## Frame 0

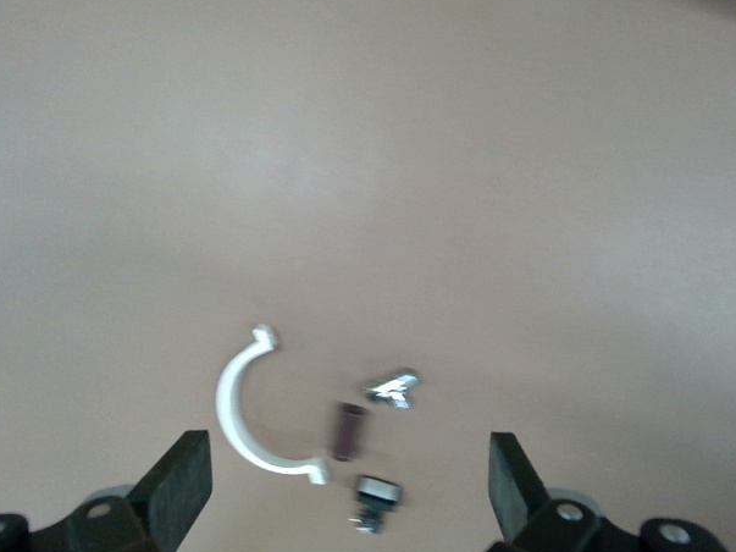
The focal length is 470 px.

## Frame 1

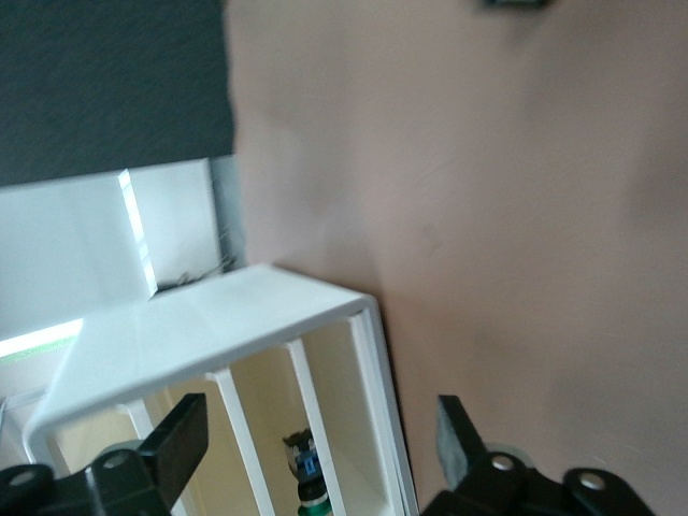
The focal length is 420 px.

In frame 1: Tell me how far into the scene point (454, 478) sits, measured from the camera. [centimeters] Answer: about 13 cm
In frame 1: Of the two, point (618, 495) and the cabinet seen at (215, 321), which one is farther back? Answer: the cabinet seen at (215, 321)
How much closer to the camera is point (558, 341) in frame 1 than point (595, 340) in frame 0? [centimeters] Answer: 28 cm
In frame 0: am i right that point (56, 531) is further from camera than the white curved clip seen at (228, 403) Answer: no
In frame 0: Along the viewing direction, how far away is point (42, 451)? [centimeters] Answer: about 64 cm
